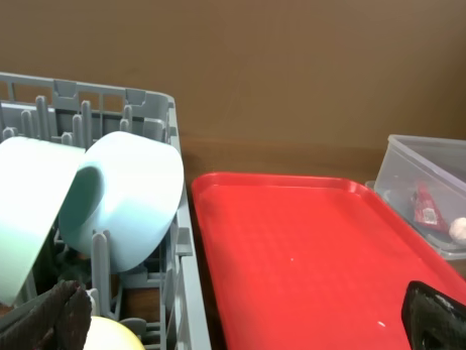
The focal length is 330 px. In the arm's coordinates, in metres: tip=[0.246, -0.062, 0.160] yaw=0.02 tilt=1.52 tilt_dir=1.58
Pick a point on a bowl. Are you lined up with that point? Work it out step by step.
Bowl: at (7, 207)
Spot straight below the gripper: below the image
Gap right in the image: about -0.129 m
Gap up in the image: about 0.089 m
Image right, in the arm's axes = (cos(yaw), sin(yaw)) = (cos(0.02), sin(0.02)) = (1.000, 0.020)
Image up, in the arm's axes = (-sin(yaw), cos(yaw)) = (-0.020, 1.000)
Move = gap right * image right + gap up * image up = -0.129 * (1.000, 0.020) + 0.089 * (-0.020, 1.000) = (-0.131, 0.086) m
Goal = tip + move = (0.246, -0.062) + (-0.131, 0.086) = (0.115, 0.024) m
Distance to move = sqrt((-0.131)^2 + 0.086^2) = 0.157 m
Lined up (within 0.02 m)? 0.157 >= 0.02, so no
